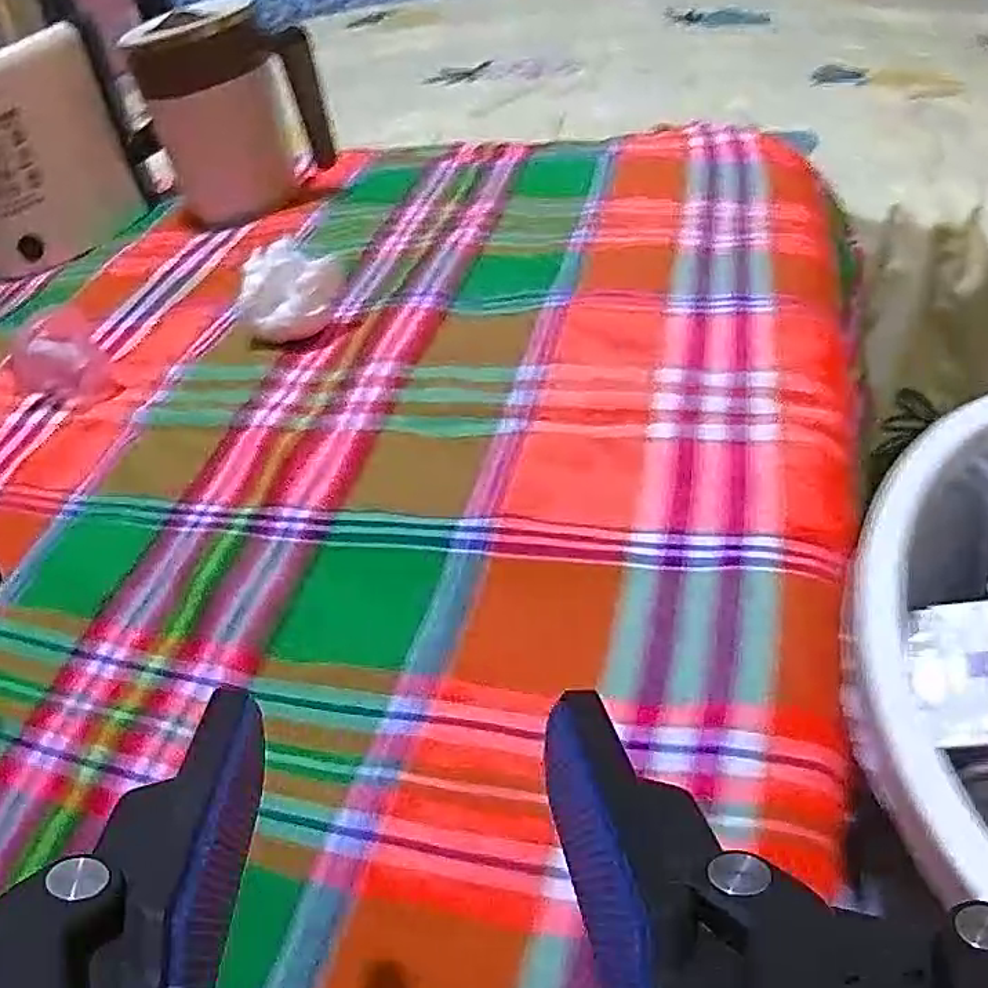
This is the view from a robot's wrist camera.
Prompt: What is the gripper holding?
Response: Nothing

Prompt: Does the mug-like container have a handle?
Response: Yes, a dark one

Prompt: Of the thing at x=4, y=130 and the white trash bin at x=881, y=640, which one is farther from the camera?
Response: the thing at x=4, y=130

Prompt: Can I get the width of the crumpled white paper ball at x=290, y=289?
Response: 1.7 in

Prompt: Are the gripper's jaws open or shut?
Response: Open

